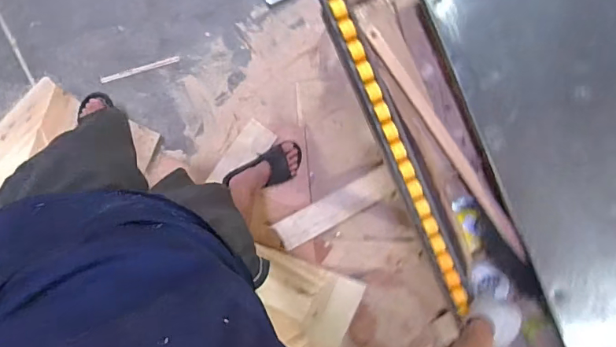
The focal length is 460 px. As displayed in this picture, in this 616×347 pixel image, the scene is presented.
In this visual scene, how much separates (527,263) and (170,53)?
1063 mm

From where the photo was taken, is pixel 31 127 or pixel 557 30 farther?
pixel 31 127

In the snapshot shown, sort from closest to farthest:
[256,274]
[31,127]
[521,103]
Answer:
[256,274] < [521,103] < [31,127]

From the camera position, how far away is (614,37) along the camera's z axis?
73.5 cm

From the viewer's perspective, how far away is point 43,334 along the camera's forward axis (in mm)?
293

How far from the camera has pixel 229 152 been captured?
4.475 ft

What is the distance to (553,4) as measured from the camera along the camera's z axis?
2.334ft

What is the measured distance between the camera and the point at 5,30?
1254 millimetres

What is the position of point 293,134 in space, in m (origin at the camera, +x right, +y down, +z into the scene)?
(-0.045, -0.120, 1.377)

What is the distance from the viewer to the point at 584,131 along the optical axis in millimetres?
752

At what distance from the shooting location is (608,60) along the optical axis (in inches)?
28.79

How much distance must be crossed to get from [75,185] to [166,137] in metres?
0.817

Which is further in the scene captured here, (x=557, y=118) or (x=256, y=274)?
(x=557, y=118)

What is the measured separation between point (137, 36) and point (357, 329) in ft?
3.626

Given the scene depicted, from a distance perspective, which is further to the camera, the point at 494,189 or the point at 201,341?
the point at 494,189

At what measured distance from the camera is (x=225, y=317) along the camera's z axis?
0.375 meters

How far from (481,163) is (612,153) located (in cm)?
20.0

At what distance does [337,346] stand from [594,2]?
1120mm

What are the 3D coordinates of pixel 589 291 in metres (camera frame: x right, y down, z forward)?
(0.469, 0.196, 0.790)

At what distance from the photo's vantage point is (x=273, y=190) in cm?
135.7

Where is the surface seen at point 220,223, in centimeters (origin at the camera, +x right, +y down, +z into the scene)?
(-12.7, 7.2, 65.7)

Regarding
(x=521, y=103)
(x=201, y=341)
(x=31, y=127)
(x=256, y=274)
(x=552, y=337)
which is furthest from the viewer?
(x=31, y=127)

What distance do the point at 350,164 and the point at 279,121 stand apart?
0.250 meters
